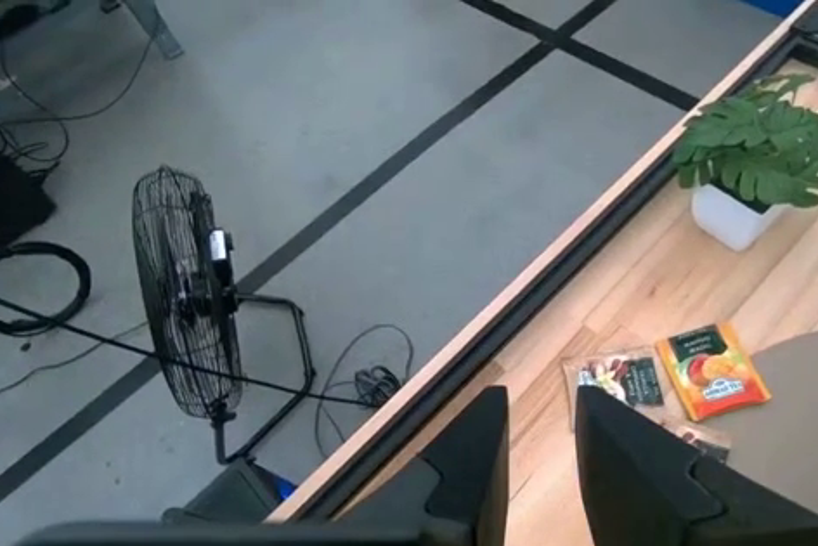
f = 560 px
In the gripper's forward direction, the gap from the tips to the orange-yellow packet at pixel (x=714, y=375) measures 31.5cm.
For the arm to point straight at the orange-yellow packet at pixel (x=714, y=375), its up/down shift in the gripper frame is 14.4cm down.
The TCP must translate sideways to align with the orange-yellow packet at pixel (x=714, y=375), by 16.8cm to the right.
